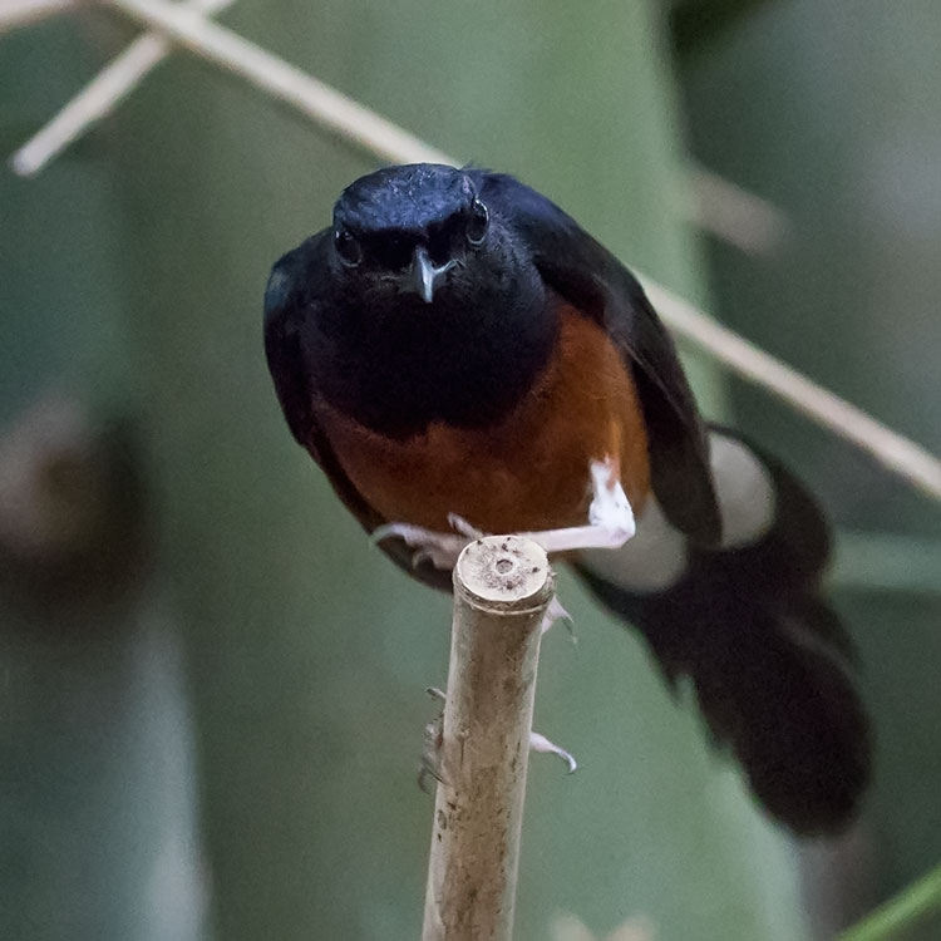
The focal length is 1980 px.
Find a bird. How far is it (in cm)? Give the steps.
Pixel: (565, 454)
Endpoints: (334, 223), (866, 750)
Size in the image = sqrt((866 - 334)**2 + (750 - 223)**2) = 749 px
Actual size ~ 11.5 cm
Distance from the camera = focal length * actual size / size in the image = 1980 * 11.5 / 749 = 30.4 cm
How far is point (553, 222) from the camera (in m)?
0.296
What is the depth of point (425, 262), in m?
0.261
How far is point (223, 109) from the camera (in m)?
0.403
